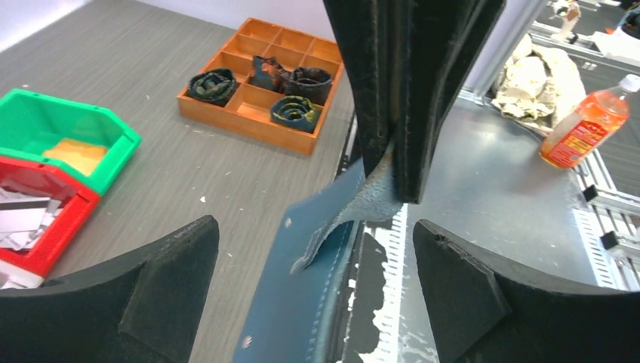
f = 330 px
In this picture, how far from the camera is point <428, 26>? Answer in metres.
0.071
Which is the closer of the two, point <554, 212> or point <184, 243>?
point <184, 243>
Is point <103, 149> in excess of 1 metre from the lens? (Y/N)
N
